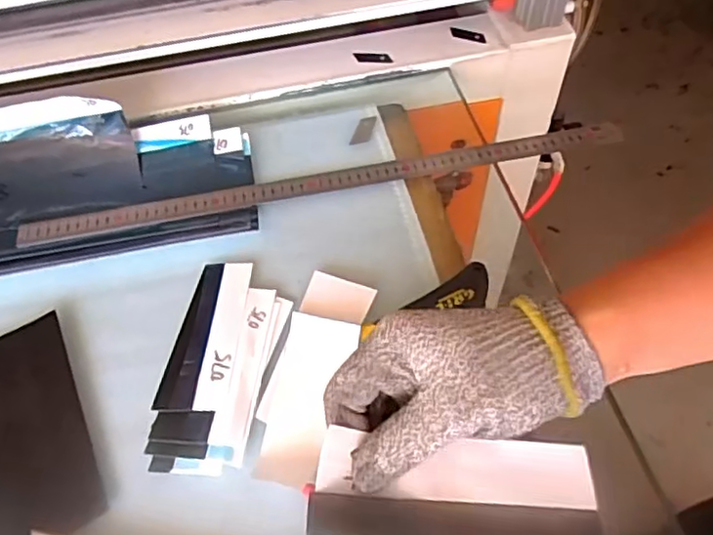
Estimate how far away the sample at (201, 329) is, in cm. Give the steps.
Edges: (234, 263), (185, 412)
True span ≈ 13.7 cm
Span in pixels = √((234 - 185)² + (412 - 263)²) = 157 px
Focal length ≈ 620 px
Distance = focal length × true span / span in pixels = 620 × 13.7 / 157 = 54.1 cm
